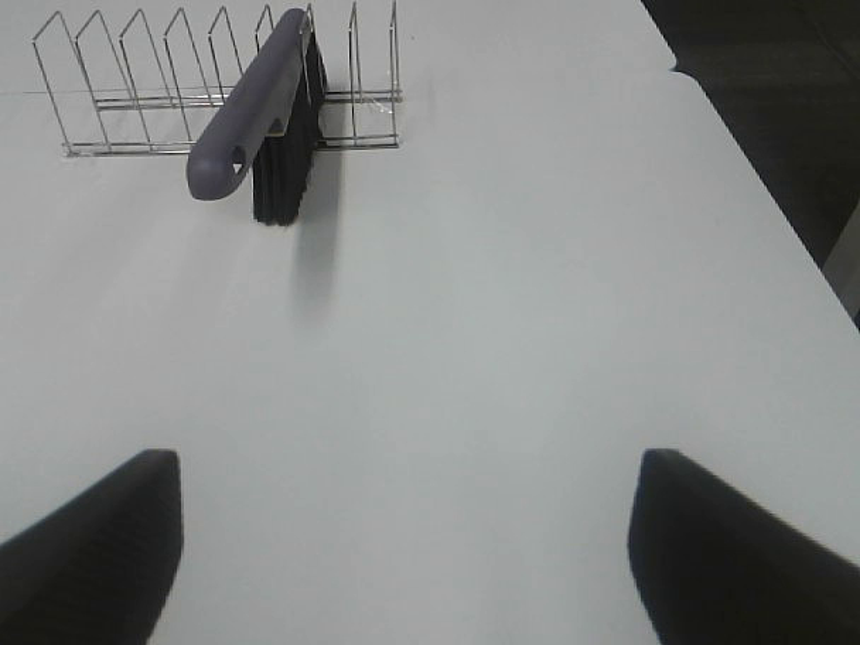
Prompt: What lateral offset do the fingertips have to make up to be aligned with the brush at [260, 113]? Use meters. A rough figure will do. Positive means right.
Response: -0.09

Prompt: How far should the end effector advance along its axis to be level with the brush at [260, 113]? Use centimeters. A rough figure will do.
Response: 37

